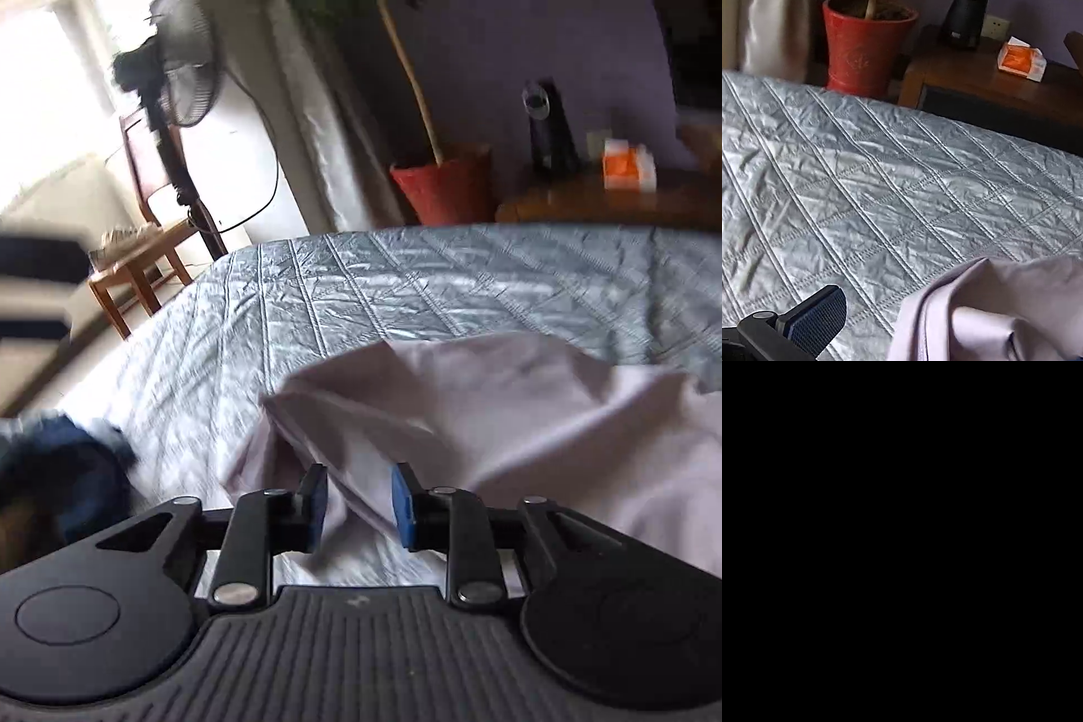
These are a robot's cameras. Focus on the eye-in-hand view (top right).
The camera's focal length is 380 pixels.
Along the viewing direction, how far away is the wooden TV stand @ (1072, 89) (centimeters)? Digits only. 107.4
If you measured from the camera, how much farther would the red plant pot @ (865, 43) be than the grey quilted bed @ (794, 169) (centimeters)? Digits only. 47.6
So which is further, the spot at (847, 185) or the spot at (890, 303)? spot at (847, 185)
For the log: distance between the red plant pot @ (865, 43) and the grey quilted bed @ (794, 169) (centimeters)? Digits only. 57.4
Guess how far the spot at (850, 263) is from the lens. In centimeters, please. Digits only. 34.0
